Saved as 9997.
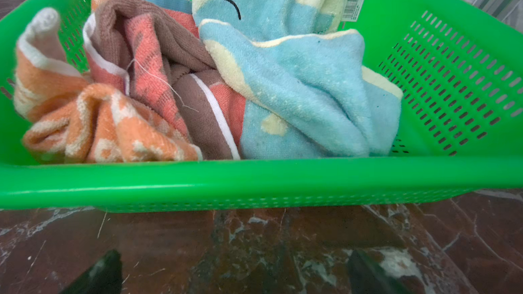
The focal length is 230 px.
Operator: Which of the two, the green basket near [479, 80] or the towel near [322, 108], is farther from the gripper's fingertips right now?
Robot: the green basket
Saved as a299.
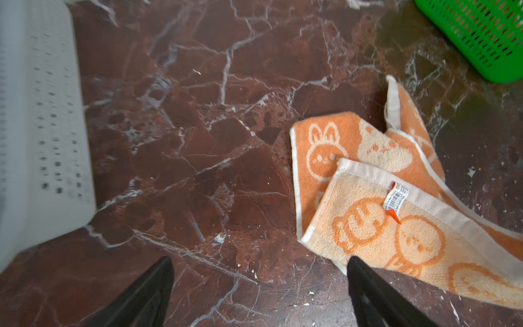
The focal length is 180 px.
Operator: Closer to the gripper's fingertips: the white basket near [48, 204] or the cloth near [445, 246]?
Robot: the white basket
